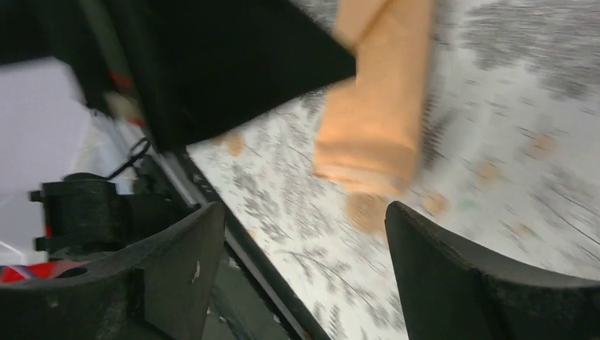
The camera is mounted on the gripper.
How far away does pixel (79, 138) sit from the point where this was shot? In inches, please. Leave out the unit.
25.5
I want to know how far pixel (102, 102) is from pixel (79, 138). In inches, please. Leave out the unit.
24.8
How far does pixel (9, 245) lie from the point of view of this shot? In inches, please. Leave out the unit.
12.2
Between pixel (9, 245) and pixel (598, 232), what's the distance? In inches, please. Leave out the unit.
17.6
